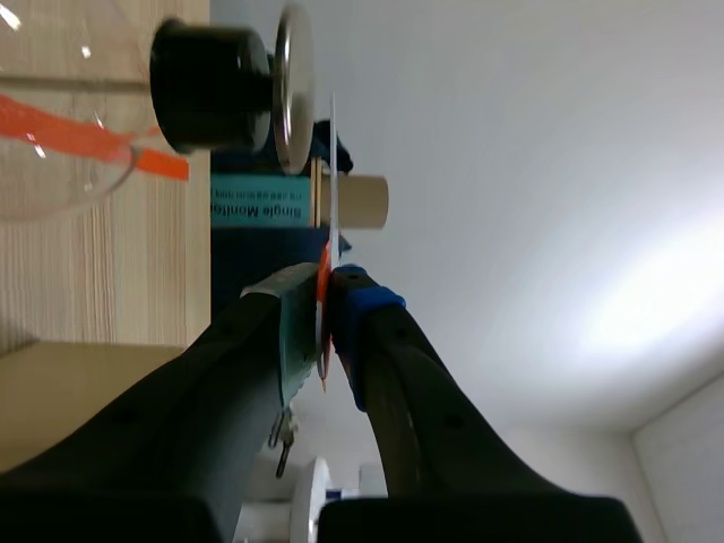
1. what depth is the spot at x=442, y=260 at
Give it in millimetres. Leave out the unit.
1361
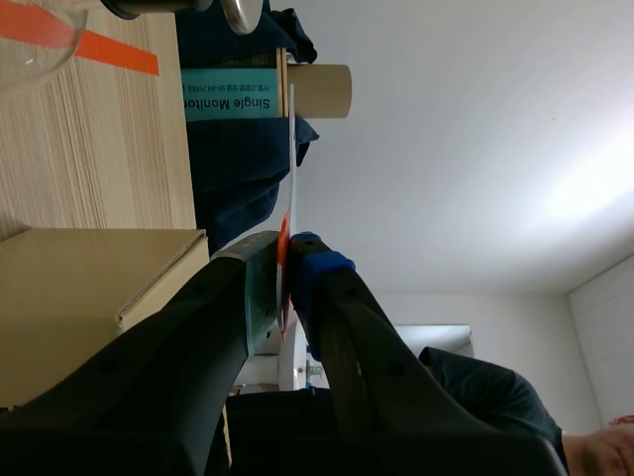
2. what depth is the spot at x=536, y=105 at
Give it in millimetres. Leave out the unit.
1108
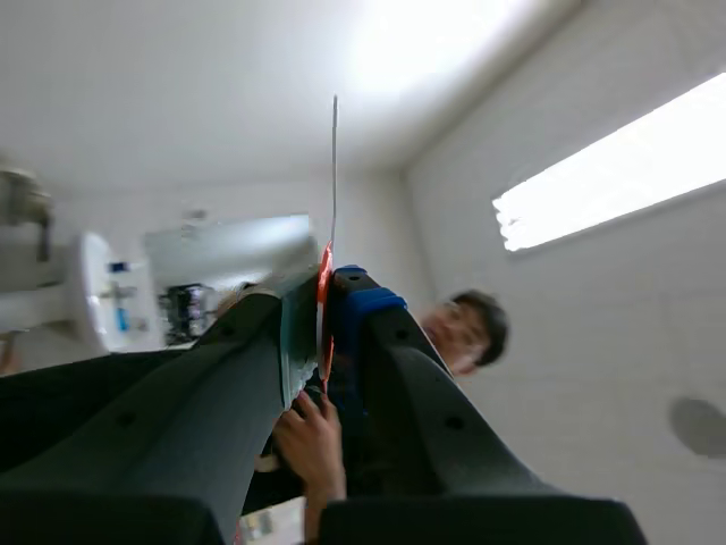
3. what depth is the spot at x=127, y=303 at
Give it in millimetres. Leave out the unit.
2200
